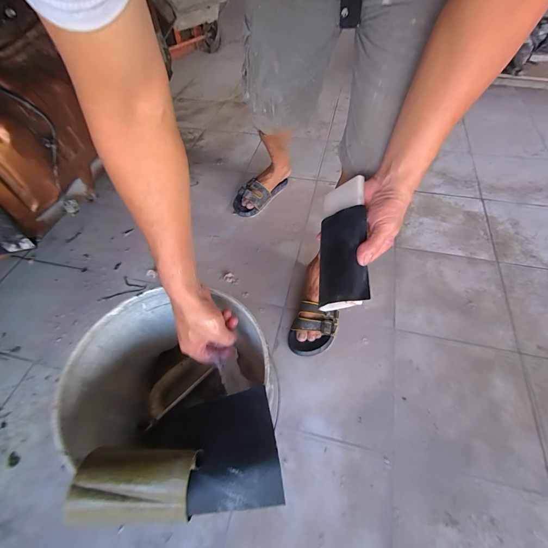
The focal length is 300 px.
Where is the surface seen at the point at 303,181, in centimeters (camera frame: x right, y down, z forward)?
(11.5, -35.9, 118.6)

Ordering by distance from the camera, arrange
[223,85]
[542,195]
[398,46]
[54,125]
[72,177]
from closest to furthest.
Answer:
[398,46] → [54,125] → [72,177] → [542,195] → [223,85]

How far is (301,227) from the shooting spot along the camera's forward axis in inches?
41.03

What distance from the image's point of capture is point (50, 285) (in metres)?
0.936

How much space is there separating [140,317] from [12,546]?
493 mm

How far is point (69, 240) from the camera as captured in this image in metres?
1.027

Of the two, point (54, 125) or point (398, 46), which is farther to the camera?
point (54, 125)

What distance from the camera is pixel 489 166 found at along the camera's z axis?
117.9cm

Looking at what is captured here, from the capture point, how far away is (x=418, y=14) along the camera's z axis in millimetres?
378

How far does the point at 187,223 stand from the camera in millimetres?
384

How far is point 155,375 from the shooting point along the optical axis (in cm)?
62.5

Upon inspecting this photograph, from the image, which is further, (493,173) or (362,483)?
(493,173)

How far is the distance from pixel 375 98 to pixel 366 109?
2.0 cm

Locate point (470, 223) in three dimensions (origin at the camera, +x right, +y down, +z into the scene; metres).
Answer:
(0.659, -0.169, 1.021)

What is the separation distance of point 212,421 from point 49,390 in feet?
1.925

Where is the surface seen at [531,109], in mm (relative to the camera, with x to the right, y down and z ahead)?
(1191, -761, 1409)

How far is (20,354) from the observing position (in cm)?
80.3

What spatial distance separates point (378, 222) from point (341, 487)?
53.0 cm

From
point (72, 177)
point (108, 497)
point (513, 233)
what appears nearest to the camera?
point (108, 497)

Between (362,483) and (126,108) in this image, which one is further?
(362,483)

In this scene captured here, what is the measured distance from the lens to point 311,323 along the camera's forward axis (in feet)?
2.519

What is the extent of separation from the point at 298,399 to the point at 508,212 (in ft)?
3.108

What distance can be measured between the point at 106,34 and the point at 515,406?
3.001 ft
